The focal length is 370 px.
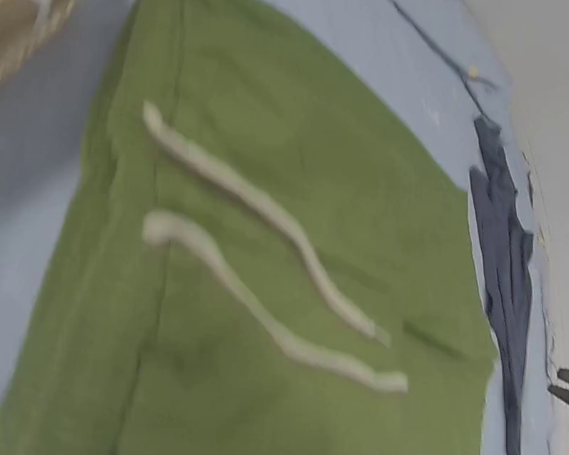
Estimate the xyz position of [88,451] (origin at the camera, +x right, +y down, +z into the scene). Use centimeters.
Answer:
(-7.1, 7.9, 10.7)

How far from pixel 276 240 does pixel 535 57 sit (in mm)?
1640

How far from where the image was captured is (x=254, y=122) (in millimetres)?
212

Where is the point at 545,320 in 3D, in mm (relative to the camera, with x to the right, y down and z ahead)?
(712, 224, 867)

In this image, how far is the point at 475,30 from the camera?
803 mm

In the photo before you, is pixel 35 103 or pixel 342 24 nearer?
pixel 35 103

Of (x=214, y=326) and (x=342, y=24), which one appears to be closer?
(x=214, y=326)

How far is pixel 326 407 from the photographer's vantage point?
0.209m

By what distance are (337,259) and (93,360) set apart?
166mm

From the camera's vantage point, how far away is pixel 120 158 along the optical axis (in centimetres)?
15.8

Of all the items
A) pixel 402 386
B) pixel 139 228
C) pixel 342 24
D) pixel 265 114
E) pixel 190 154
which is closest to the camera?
pixel 139 228

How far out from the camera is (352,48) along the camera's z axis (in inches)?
16.91

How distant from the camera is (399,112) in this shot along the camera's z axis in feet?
1.533

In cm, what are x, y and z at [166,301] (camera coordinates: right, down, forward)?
(-4.9, 3.0, 14.8)

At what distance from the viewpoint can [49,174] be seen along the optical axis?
6.26 inches

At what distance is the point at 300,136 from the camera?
230 millimetres

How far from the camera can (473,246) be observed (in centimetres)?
54.2

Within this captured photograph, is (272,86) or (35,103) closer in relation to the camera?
(35,103)

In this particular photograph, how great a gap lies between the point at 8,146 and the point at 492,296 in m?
0.609

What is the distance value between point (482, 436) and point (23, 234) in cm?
52.8

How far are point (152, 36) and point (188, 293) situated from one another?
14.9 cm

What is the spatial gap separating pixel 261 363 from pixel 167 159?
11.2 centimetres

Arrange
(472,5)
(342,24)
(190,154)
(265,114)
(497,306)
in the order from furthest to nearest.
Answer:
1. (472,5)
2. (497,306)
3. (342,24)
4. (265,114)
5. (190,154)
